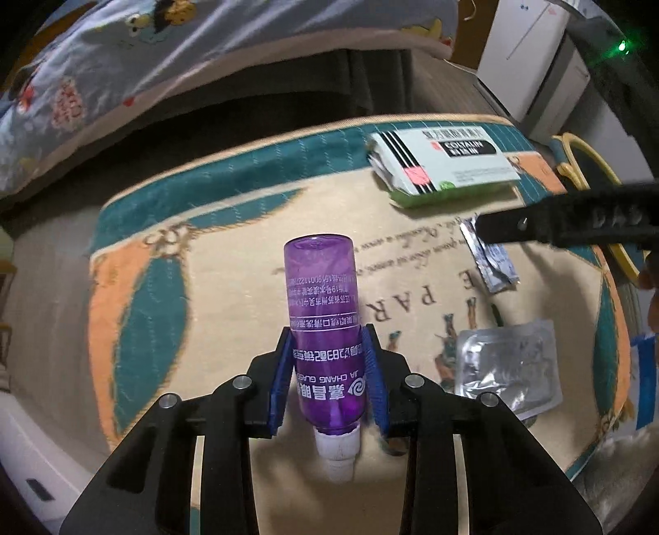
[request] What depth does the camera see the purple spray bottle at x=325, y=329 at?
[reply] roughly 9.8 cm
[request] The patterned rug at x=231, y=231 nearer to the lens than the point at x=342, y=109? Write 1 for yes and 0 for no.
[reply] 1
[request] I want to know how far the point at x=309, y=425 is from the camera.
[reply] roughly 12.1 cm
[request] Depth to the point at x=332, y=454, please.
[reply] roughly 9.6 cm
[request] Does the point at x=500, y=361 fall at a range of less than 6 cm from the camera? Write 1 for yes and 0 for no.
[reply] 0
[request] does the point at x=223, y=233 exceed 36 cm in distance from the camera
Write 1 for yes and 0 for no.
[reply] 0
